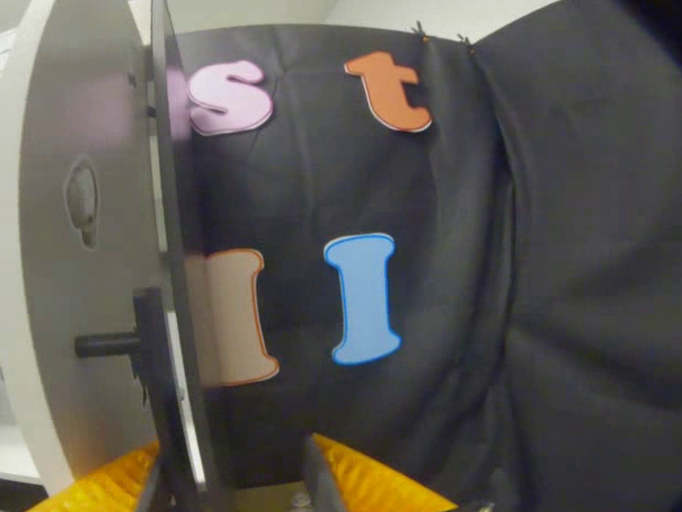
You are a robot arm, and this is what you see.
the spot at pixel (431, 380) range from camera (cm): 47
the spot at pixel (202, 57) farther than the spot at pixel (44, 366) by (cm): 36
more remote of the spot at pixel (420, 217) and the spot at pixel (130, 376): spot at pixel (420, 217)
sensor-to-spot at pixel (255, 450) distance (cm): 42
